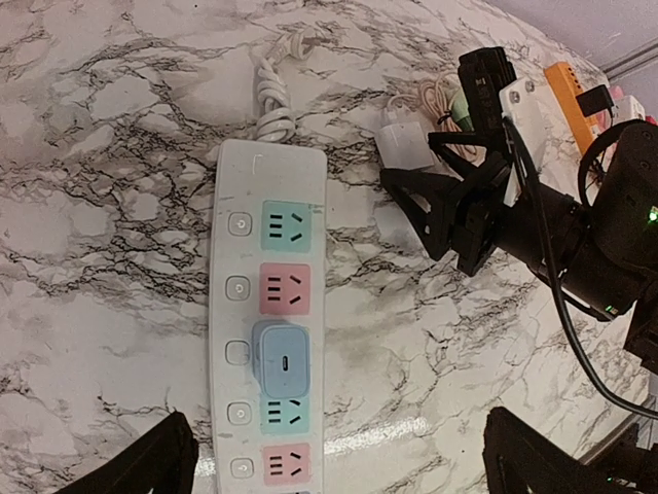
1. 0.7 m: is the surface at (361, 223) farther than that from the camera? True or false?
False.
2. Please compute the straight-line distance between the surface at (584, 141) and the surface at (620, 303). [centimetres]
I get 37.6 cm.
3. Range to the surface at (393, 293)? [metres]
About 0.288 m.
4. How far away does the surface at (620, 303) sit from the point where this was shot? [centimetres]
16.5 cm or so.
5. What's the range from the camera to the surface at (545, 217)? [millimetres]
It's roughly 177 mm from the lens.
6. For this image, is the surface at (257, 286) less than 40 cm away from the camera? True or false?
True.
